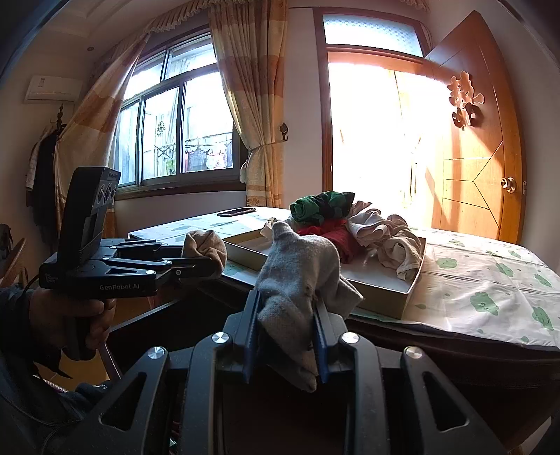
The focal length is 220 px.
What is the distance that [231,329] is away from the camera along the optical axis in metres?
0.08

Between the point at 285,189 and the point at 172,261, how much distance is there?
4.102 feet

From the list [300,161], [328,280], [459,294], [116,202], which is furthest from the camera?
[116,202]

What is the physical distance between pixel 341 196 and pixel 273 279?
1.102ft

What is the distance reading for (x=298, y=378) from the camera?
95mm

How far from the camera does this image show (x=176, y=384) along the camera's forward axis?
0.06m

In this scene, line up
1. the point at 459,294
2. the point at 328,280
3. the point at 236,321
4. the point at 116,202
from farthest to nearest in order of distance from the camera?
1. the point at 116,202
2. the point at 459,294
3. the point at 328,280
4. the point at 236,321

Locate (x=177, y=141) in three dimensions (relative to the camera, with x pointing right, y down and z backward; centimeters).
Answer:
(-88.5, -85.1, -152.9)

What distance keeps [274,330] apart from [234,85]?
151.6 cm

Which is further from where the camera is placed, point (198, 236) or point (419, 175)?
point (419, 175)

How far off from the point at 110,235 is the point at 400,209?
3548mm

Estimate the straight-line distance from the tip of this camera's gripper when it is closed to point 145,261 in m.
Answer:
0.13

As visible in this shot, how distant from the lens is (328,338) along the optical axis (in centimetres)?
7.6

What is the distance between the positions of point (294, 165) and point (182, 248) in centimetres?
123.7

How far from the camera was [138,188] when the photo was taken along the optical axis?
1.65m

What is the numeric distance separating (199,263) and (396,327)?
0.20 meters

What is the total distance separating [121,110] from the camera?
1528 millimetres

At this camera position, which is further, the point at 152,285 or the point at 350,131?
the point at 350,131

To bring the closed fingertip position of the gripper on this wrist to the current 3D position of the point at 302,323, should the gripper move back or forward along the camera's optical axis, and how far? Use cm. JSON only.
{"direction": "back", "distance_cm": 3.6}

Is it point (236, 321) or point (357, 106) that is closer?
point (236, 321)

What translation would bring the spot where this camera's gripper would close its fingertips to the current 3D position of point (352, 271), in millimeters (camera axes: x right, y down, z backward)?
(102, 7, -175)

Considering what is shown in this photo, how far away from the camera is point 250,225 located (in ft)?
2.02

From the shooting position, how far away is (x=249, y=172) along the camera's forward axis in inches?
50.48

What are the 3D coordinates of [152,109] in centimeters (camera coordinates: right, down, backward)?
(-126.4, -128.6, -150.7)

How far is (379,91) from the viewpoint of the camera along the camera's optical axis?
7.356 ft

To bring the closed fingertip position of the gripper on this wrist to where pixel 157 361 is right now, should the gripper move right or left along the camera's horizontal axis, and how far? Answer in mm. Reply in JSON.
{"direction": "left", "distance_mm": 45}

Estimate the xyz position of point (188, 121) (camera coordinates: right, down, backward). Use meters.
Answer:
(-0.794, -1.010, -1.484)
